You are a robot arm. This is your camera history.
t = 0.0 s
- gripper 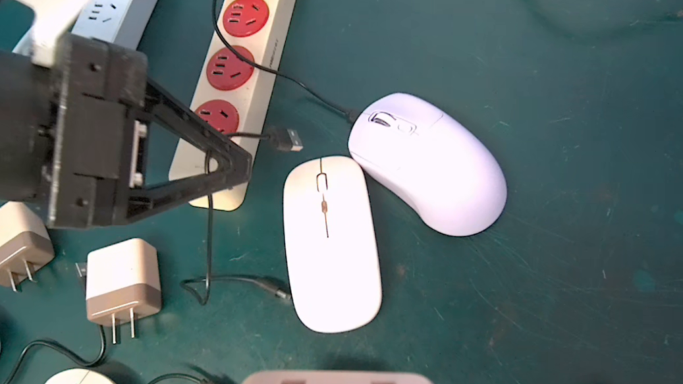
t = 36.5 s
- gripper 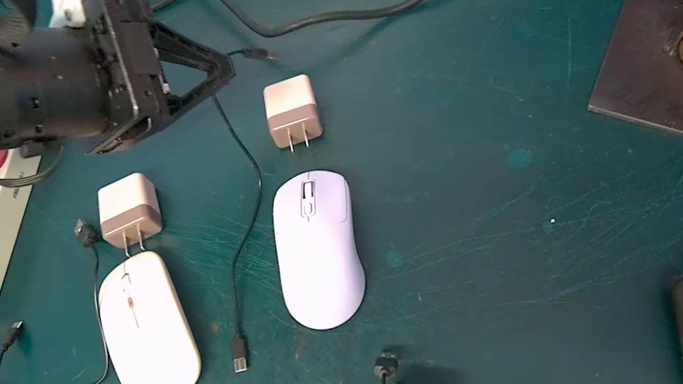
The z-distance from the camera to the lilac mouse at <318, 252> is 308 mm.
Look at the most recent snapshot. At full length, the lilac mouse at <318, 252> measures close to 114 mm.
